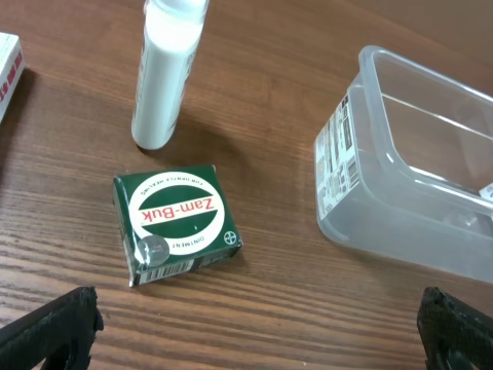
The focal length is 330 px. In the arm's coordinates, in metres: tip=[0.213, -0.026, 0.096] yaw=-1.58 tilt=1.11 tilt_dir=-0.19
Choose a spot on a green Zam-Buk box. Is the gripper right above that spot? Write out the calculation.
Green Zam-Buk box: at (179, 230)
Going straight down, the gripper lands at: (184, 359)
Error right in the picture ≈ -0.017 m
Error up in the picture ≈ 0.060 m
Picture right, in the arm's axes = (cos(yaw), sin(yaw)) = (cos(-1.58), sin(-1.58)) = (-0.009, -1.000)
Picture up, in the arm's axes = (-sin(yaw), cos(yaw)) = (1.000, -0.009)
Move = error right × picture right + error up × picture up = -0.017 × (-0.009, -1.000) + 0.060 × (1.000, -0.009) = (0.060, 0.016) m
New position = tip + move = (0.213, -0.026) + (0.060, 0.016) = (0.273, -0.010) m
Length of the move = √(0.060² + 0.016²) = 0.062 m
Lined up (within 0.02 m)? 0.062 ≥ 0.02, so no
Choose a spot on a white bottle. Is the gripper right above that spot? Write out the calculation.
White bottle: at (174, 15)
Going straight down, the gripper lands at: (184, 359)
Error right in the picture ≈ -0.046 m
Error up in the picture ≈ 0.148 m
Picture right, in the arm's axes = (cos(yaw), sin(yaw)) = (cos(-1.58), sin(-1.58)) = (-0.009, -1.000)
Picture up, in the arm's axes = (-sin(yaw), cos(yaw)) = (1.000, -0.009)
Move = error right × picture right + error up × picture up = -0.046 × (-0.009, -1.000) + 0.148 × (1.000, -0.009) = (0.148, 0.045) m
New position = tip + move = (0.213, -0.026) + (0.148, 0.045) = (0.361, 0.019) m
Length of the move = √(0.148² + 0.045²) = 0.155 m
Lined up (within 0.02 m)? 0.155 ≥ 0.02, so no
